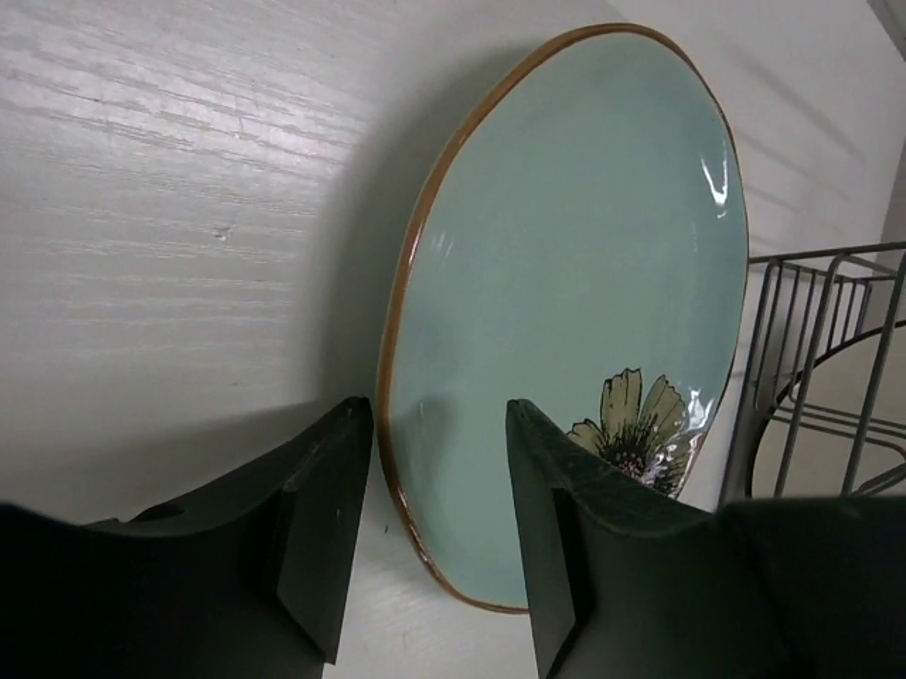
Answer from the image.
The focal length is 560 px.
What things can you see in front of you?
A flower-patterned plate, wire rack, pale wood-grain surface
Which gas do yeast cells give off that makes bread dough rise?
Carbon dioxide
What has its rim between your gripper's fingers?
A pale green plate
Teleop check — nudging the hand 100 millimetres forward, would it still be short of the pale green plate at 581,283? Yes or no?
no
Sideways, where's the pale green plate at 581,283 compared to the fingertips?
right 47 millimetres
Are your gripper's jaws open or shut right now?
The jaws are open, with a gap between the two fingers.
